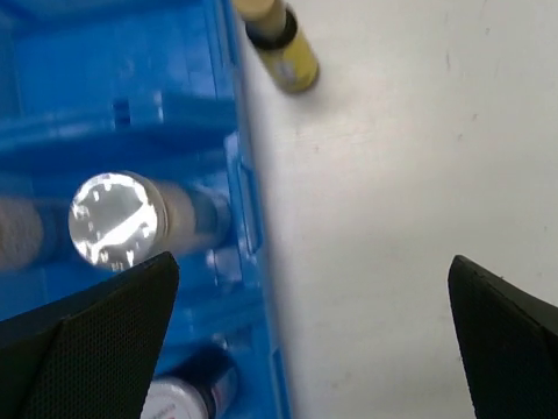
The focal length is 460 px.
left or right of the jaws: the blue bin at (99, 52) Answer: left
